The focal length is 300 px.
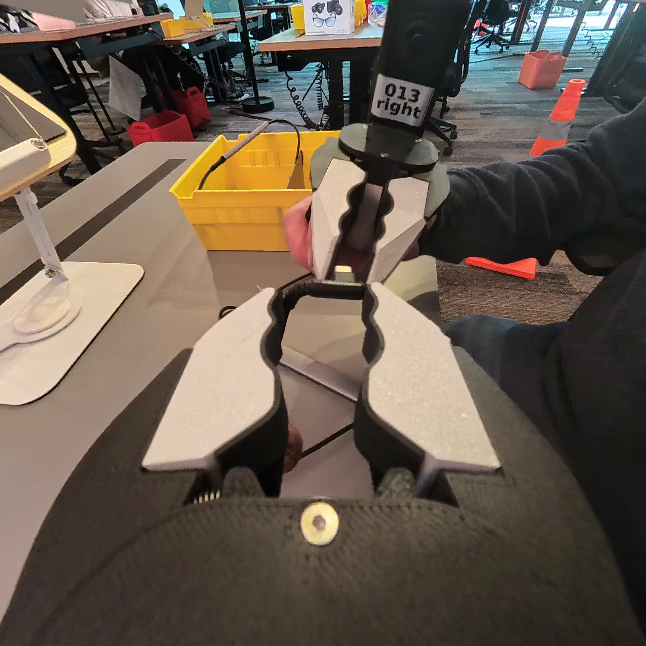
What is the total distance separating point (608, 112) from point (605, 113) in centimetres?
5.1

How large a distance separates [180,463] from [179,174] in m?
0.767

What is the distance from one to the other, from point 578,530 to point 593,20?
24.869ft

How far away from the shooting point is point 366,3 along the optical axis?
181.3cm

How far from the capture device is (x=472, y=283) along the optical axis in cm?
138.7

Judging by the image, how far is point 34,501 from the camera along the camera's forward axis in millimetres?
254

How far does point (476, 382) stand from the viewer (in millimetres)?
80

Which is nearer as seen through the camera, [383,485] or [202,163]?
[383,485]

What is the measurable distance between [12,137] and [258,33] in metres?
5.563

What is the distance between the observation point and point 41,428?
29.5 centimetres

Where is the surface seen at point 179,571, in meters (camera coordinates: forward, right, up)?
(0.045, -0.021, -0.036)

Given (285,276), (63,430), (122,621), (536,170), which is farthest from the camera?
(285,276)

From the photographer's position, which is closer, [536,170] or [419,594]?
[419,594]

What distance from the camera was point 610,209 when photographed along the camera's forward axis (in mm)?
306

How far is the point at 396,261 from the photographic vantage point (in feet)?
0.525

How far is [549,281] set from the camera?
137.4 cm

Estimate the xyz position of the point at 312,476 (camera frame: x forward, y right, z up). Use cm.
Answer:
(25.5, -0.9, -12.7)

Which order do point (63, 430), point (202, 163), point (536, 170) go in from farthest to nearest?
point (202, 163) → point (536, 170) → point (63, 430)

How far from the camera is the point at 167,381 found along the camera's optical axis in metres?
0.081

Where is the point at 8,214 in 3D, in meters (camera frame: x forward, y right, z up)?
(2.075, -2.193, 0.760)

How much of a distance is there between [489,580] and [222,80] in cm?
478.3

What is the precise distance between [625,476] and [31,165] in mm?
572

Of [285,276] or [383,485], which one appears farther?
[285,276]
